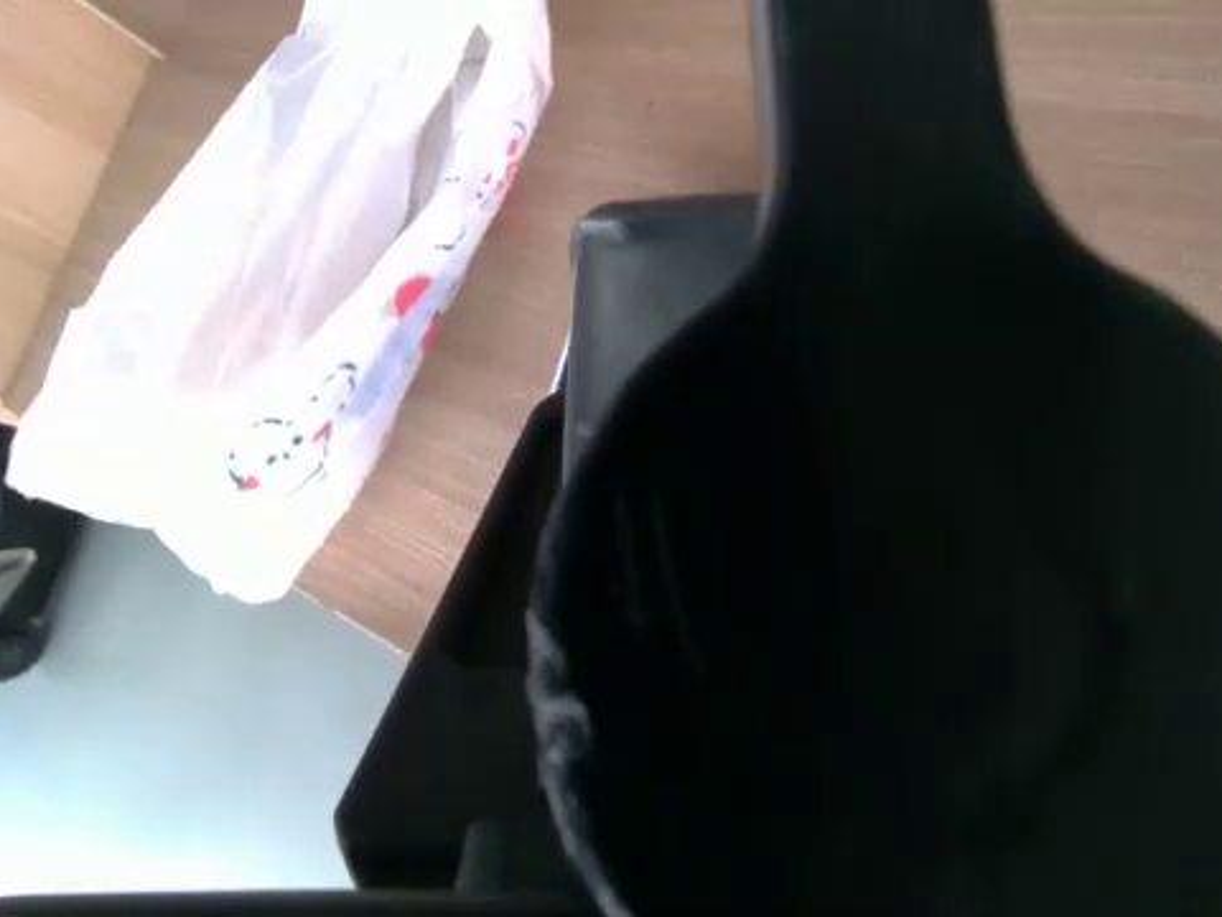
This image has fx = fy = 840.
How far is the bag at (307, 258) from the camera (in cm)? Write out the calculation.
True size ≈ 16.2 cm
Opposite edges: (169, 191), (436, 322)
Size in pixels = √((436 − 169)² + (322 − 191)²) = 297 px
Depth = focal length × true size ÷ size in pixels = 840 × 16.2 ÷ 297 = 45.8 cm
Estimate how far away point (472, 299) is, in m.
0.490
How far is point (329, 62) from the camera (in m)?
0.450
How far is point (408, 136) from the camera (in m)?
0.506
